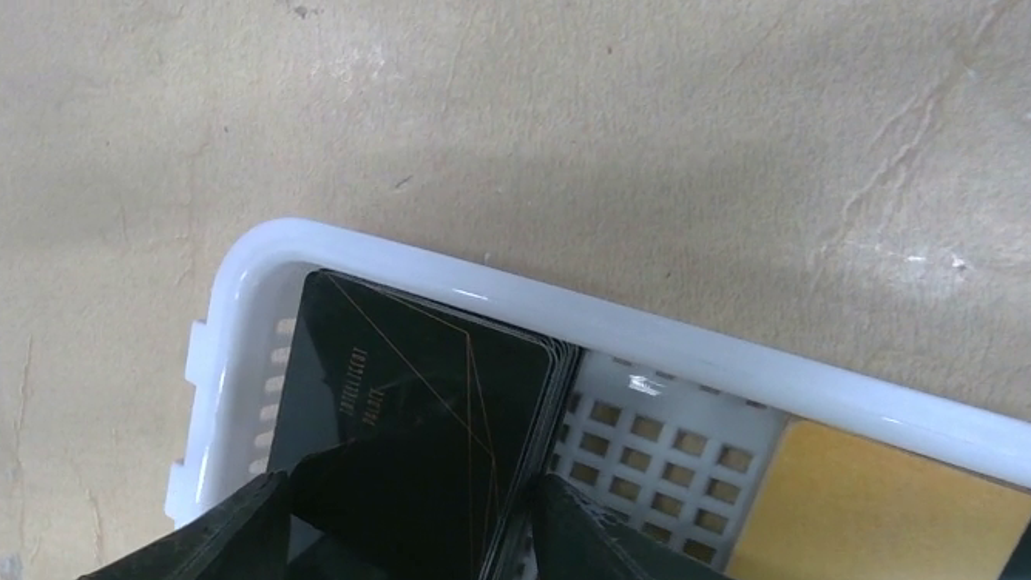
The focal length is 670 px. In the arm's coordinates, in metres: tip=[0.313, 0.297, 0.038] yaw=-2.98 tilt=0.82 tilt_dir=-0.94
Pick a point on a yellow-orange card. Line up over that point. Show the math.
Yellow-orange card: pixel (872, 509)
Spot straight below the gripper: (412, 496)
Gap right in the image: about 0.085 m
Gap up in the image: about 0.010 m
Image right, in the arm's axes = (cos(yaw), sin(yaw)) = (cos(-2.98), sin(-2.98)) = (-0.987, -0.161)
Image up, in the arm's axes = (-sin(yaw), cos(yaw)) = (0.161, -0.987)
Move = gap right * image right + gap up * image up = 0.085 * (-0.987, -0.161) + 0.010 * (0.161, -0.987) = (-0.082, -0.024) m
New position = tip + move = (0.313, 0.297) + (-0.082, -0.024) = (0.231, 0.273) m
Distance to move = sqrt((-0.082)^2 + (-0.024)^2) = 0.085 m
Lined up before the move (within 0.02 m)? 0.085 >= 0.02, so no
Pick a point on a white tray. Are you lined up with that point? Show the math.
White tray: pixel (681, 367)
Spot straight below the gripper: (412, 496)
Gap right in the image: about 0.056 m
Gap up in the image: about 0.031 m
Image right, in the arm's axes = (cos(yaw), sin(yaw)) = (cos(-2.98), sin(-2.98)) = (-0.987, -0.161)
Image up, in the arm's axes = (-sin(yaw), cos(yaw)) = (0.161, -0.987)
Move = gap right * image right + gap up * image up = 0.056 * (-0.987, -0.161) + 0.031 * (0.161, -0.987) = (-0.050, -0.040) m
New position = tip + move = (0.313, 0.297) + (-0.050, -0.040) = (0.263, 0.257) m
Distance to move = sqrt((-0.050)^2 + (-0.040)^2) = 0.064 m
Lined up (within 0.02 m)? 0.064 >= 0.02, so no
